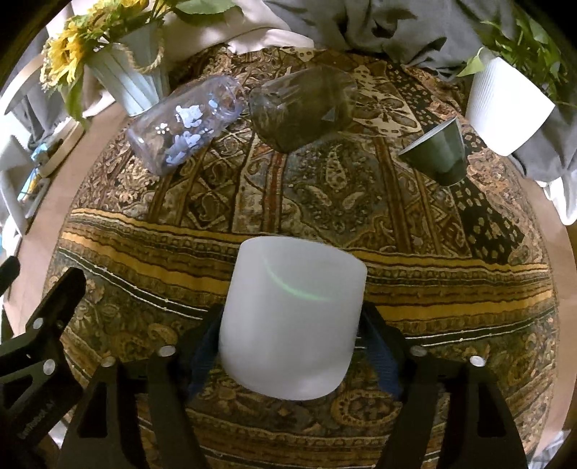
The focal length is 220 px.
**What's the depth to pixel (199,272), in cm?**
15.4cm

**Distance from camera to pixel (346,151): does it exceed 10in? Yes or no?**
no

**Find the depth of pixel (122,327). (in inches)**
5.3in

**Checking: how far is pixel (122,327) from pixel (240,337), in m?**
0.134m

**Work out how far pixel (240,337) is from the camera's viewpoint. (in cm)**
8.2cm

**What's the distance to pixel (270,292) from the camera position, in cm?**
8.3cm

